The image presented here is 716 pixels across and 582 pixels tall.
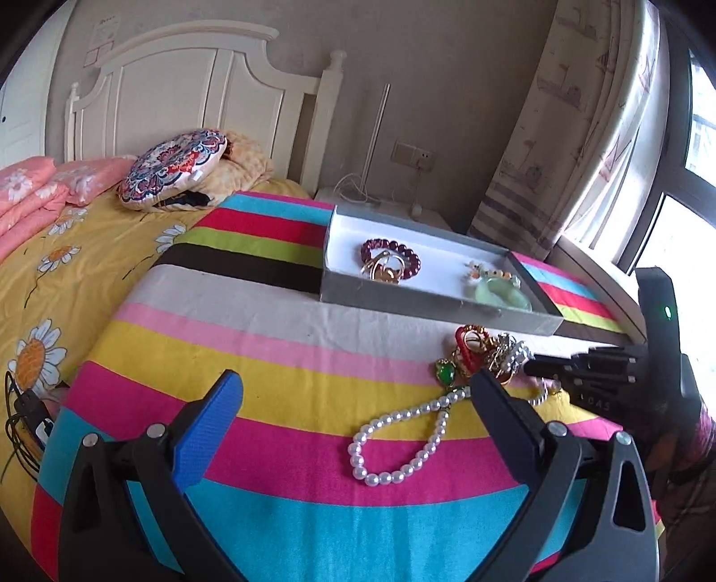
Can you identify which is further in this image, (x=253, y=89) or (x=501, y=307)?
(x=253, y=89)

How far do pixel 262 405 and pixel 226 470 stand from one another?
0.048m

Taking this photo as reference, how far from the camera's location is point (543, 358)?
0.210 meters

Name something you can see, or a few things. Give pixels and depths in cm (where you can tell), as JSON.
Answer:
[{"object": "window", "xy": [689, 179]}, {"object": "wall socket", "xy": [414, 155], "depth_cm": 99.2}, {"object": "white bedside table", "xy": [385, 208]}, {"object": "patterned curtain", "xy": [577, 125]}, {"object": "yellow daisy-print bedsheet", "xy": [66, 250]}, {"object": "round patterned cushion", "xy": [175, 167], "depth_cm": 55.2}]

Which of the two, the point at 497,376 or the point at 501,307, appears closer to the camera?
the point at 497,376

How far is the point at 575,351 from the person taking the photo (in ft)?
0.906

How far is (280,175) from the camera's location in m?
0.993

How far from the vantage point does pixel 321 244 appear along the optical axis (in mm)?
328

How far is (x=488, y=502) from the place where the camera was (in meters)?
0.122

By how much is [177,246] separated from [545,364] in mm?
390

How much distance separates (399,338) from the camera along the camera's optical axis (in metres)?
0.228

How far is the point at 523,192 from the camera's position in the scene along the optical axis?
0.749 meters

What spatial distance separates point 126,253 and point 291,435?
595mm

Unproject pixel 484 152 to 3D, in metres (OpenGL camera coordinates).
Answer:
(0.544, 0.608, -0.974)

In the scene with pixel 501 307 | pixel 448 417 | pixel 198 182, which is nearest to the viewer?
pixel 448 417

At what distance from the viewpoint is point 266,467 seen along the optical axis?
122 mm

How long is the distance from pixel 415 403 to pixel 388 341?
0.196 ft

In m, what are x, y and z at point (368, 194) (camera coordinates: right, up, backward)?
(0.048, 0.410, -1.075)
